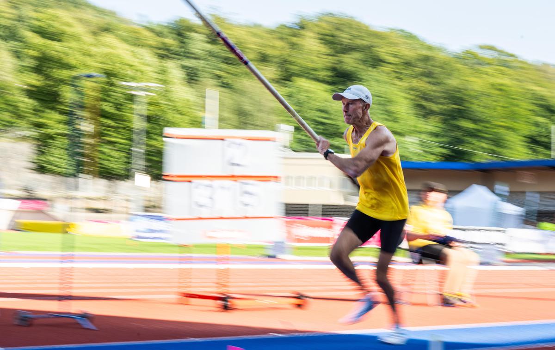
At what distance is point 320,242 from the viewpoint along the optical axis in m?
40.4

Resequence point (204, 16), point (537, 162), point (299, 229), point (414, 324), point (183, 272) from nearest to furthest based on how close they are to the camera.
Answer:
point (204, 16), point (414, 324), point (183, 272), point (299, 229), point (537, 162)

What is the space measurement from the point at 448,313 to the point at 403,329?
10.2 ft

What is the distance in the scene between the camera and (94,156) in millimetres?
79127

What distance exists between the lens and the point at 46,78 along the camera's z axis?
260ft

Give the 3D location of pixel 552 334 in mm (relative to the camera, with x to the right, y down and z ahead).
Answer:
(2584, 1503, 12137)

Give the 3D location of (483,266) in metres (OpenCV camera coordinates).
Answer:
(5.18, 2.31, 32.54)

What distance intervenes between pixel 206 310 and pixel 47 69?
221 ft

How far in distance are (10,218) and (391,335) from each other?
42.9 meters

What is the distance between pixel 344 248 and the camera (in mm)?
10315

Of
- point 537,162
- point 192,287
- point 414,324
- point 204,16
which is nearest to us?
point 204,16

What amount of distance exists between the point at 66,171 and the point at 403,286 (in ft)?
196

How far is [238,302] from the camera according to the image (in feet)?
46.9

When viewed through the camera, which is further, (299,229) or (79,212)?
(79,212)

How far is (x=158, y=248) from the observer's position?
130ft

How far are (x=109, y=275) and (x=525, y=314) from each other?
8963 millimetres

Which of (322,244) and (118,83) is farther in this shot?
(118,83)

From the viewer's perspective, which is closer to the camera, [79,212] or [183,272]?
[183,272]

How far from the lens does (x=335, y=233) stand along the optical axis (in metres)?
40.1

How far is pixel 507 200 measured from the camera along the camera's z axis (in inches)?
2553

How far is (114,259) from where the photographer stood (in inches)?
1183

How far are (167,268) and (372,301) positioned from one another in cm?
1543

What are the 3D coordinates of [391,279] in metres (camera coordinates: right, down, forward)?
(2.03, 1.86, 22.98)
